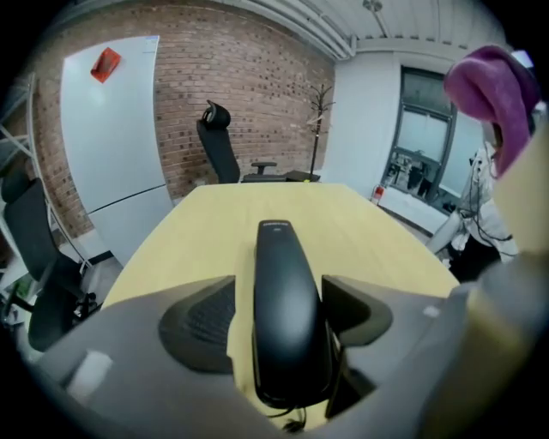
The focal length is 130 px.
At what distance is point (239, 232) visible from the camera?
0.233 meters

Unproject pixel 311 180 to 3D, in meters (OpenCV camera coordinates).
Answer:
(0.394, -0.387, 1.387)

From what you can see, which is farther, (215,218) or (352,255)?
(215,218)

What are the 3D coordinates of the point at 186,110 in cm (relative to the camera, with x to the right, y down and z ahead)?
(-76.9, -90.0, 78.7)

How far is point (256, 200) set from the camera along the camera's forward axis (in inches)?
14.00

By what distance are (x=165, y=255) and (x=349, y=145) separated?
266.2cm

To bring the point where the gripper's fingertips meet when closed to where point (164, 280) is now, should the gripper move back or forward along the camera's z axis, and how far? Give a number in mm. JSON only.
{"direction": "forward", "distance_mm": 23}

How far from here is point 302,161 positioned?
2091 mm

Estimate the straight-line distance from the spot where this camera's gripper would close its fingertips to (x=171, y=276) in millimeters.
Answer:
161

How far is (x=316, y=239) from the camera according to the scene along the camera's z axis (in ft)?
0.743

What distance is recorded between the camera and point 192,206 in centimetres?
31.1

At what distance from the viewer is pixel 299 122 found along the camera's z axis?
5.381 ft

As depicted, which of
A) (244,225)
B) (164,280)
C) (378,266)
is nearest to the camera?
(164,280)

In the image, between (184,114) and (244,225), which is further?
(184,114)

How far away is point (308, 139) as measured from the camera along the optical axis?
1.927 metres

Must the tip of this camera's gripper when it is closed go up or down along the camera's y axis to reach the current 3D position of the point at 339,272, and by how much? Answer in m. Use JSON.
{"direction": "down", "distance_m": 0.029}

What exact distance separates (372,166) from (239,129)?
6.868 feet

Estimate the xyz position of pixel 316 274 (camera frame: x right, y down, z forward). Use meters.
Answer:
(0.056, 0.082, 0.164)

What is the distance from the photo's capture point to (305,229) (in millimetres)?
251

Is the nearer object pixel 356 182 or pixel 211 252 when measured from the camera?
pixel 211 252

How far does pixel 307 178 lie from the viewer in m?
1.422

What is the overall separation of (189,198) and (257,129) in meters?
1.350

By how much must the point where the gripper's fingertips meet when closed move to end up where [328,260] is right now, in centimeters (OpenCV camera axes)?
(7.2, 1.7, 7.7)

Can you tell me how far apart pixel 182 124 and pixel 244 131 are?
62.5 centimetres

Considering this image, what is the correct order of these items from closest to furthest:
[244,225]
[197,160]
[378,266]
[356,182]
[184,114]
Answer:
[378,266], [244,225], [184,114], [197,160], [356,182]

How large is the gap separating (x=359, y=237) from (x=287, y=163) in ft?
6.105

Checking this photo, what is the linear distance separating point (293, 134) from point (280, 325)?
6.777 feet
